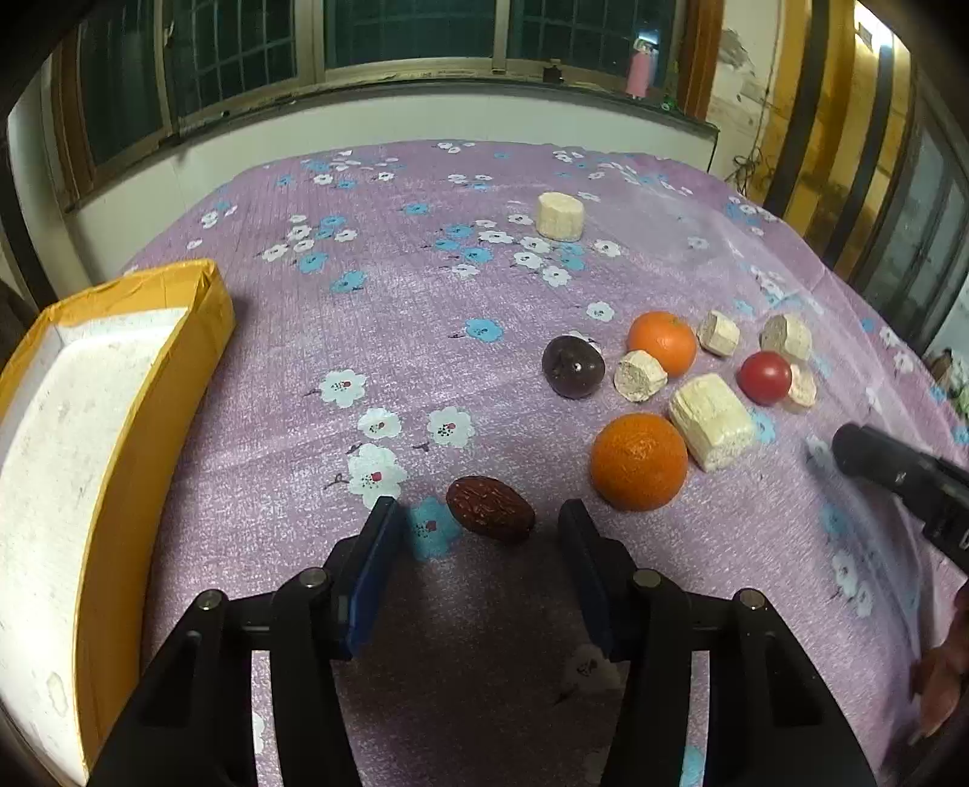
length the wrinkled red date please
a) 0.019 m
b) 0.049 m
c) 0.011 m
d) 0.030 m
d
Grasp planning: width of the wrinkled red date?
0.018 m
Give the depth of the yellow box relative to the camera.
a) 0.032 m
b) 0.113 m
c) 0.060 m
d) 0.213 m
b
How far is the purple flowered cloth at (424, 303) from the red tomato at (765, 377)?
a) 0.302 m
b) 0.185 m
b
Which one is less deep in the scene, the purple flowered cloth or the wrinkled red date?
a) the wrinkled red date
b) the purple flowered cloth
a
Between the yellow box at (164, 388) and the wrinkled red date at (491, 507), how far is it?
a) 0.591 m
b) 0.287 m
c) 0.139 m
c
